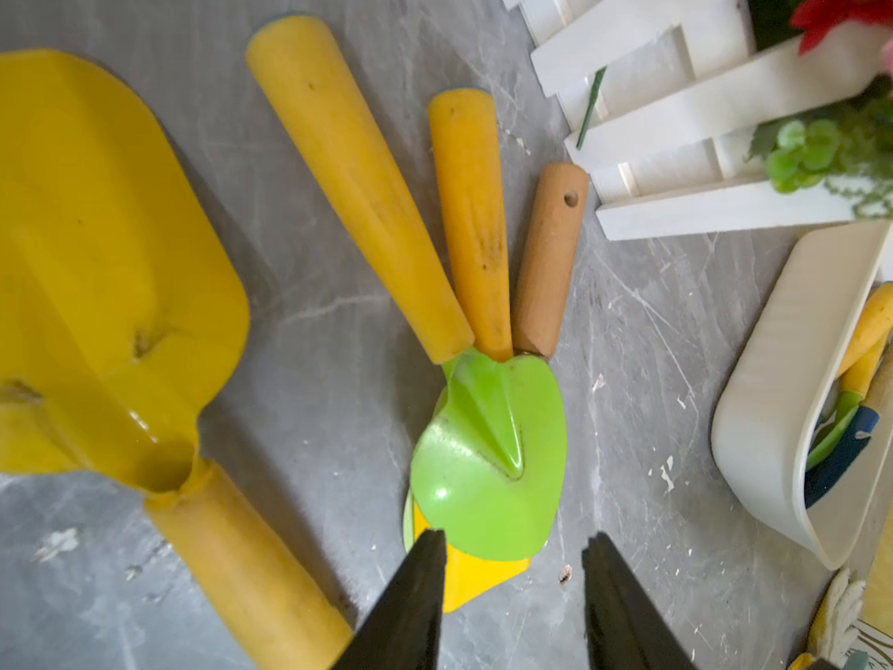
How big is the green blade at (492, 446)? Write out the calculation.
Actual span ≈ 8.0 cm
Opposite edges: (470, 557), (510, 359)
Span in pixels = √((510 - 470)² + (557 - 359)²) = 202 px
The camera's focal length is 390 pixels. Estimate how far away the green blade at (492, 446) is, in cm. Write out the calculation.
Distance from the camera = focal length · actual span / span in pixels = 390 · 8.0 / 202 = 15.4 cm
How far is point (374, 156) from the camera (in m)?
0.116
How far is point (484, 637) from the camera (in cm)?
19.5
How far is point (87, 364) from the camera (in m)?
0.086
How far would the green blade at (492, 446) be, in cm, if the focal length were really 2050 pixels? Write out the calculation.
Distance from the camera = focal length · actual span / span in pixels = 2050 · 8.0 / 202 = 81.2 cm
